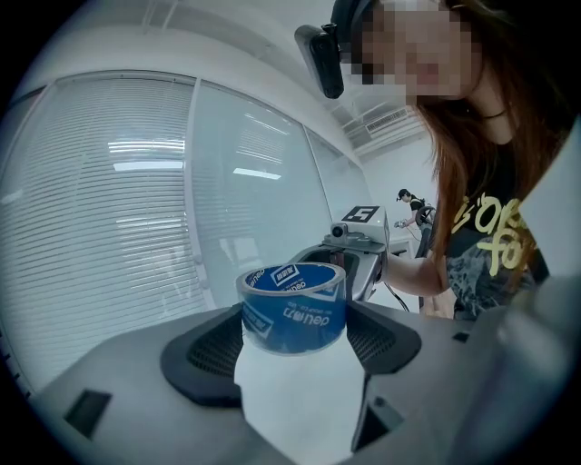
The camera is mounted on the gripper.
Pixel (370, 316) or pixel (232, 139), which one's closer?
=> Pixel (370, 316).
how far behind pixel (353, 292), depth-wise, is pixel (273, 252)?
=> ~63.9 cm.
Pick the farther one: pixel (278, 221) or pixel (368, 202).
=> Pixel (368, 202).
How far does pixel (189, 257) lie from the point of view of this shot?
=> ~45.7 cm.
